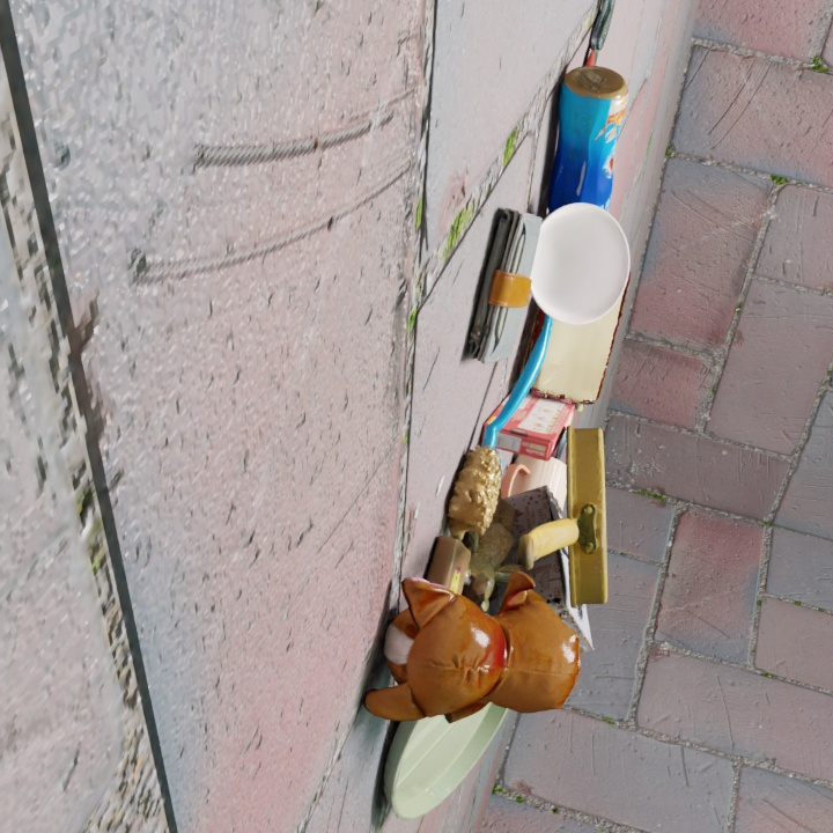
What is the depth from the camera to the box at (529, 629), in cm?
130.1
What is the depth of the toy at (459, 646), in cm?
91.2
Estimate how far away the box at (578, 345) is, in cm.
121.3
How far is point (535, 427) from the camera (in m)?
1.141
